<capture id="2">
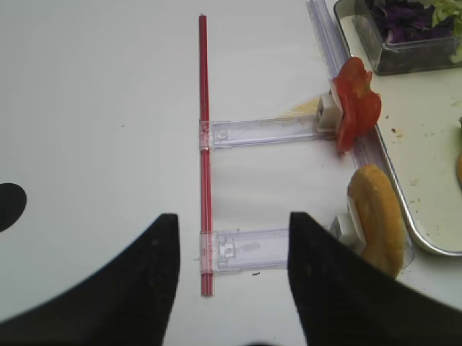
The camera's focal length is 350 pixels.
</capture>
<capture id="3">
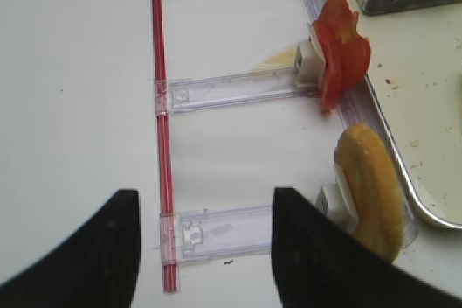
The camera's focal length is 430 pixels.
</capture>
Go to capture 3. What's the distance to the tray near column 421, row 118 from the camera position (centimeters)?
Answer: 36.9 cm
